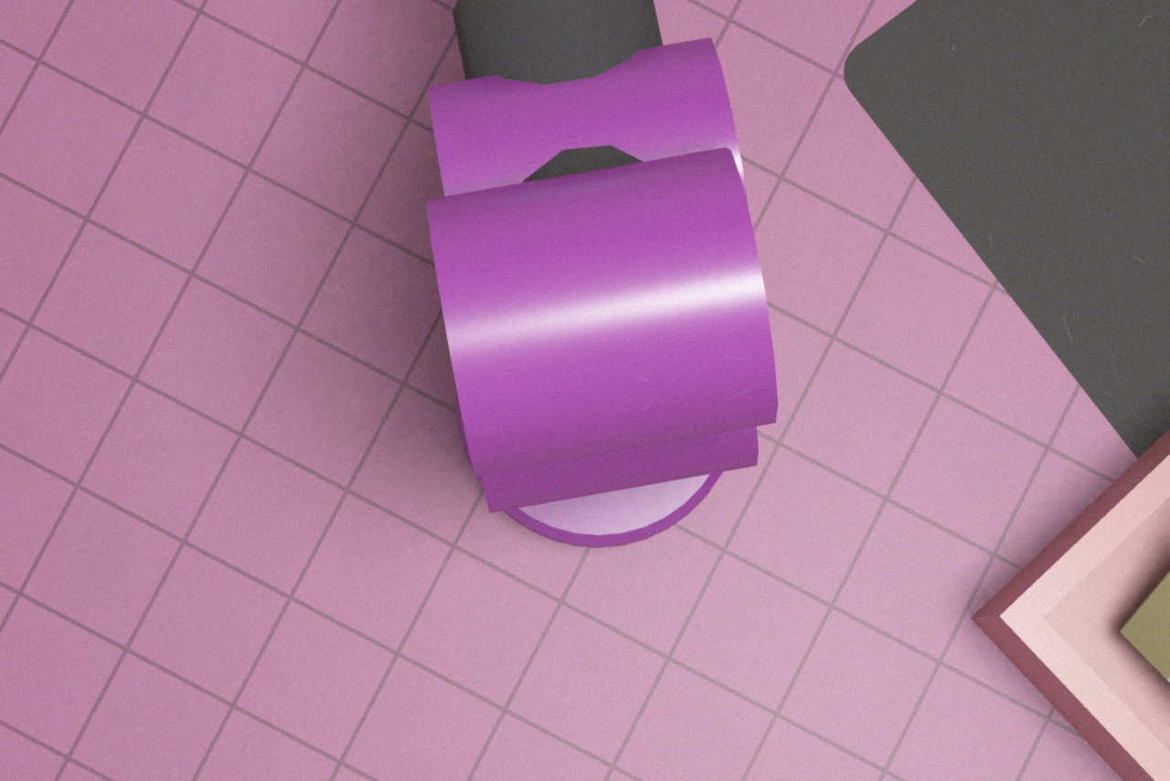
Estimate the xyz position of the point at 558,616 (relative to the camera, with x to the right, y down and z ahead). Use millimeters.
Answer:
(-11, 92, 1071)

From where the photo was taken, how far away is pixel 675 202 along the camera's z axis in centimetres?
77.9

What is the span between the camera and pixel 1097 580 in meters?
1.070

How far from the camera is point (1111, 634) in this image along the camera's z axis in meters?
1.068

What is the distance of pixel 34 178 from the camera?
108.8 cm

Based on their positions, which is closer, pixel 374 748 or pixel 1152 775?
pixel 1152 775

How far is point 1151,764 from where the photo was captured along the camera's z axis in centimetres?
99.1

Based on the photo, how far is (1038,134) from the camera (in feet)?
3.579

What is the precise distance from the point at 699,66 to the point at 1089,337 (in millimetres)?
308

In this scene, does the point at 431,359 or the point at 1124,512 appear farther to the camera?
the point at 431,359

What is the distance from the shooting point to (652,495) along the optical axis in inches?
40.99

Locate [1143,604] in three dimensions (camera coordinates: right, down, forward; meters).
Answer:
(0.220, 0.084, 1.033)

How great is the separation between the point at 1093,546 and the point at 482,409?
32.2 cm

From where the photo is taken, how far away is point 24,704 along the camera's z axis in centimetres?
106.7

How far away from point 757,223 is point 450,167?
284mm

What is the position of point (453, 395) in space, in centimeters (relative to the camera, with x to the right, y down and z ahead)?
(-5.4, 0.2, 108.0)

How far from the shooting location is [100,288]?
1.084 meters

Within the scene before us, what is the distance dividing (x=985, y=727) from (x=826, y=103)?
0.870ft

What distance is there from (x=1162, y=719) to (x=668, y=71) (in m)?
0.386

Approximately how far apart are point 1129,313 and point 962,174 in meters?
0.090
